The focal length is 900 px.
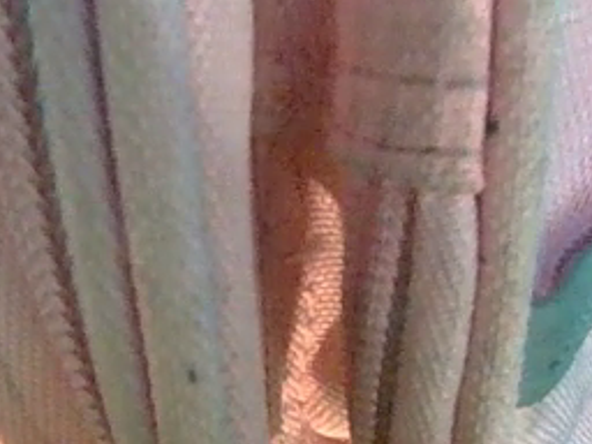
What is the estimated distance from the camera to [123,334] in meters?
0.07

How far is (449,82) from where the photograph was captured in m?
0.09

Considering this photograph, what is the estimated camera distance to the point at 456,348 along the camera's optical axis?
9.3cm

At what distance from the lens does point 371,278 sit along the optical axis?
0.09 metres

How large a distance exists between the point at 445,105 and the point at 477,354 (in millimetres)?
26

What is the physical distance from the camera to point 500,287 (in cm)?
9.2

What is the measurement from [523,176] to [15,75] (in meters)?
0.05

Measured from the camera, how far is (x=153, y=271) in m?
0.07

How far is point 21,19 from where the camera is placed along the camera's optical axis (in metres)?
0.07

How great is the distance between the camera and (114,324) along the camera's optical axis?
0.242ft

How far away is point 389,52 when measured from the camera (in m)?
0.09

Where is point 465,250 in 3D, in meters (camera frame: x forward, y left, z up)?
(0.090, -0.016, -0.003)

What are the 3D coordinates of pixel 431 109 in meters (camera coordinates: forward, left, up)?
(0.088, -0.013, 0.011)

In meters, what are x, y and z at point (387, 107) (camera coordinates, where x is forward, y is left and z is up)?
(0.090, -0.009, 0.011)
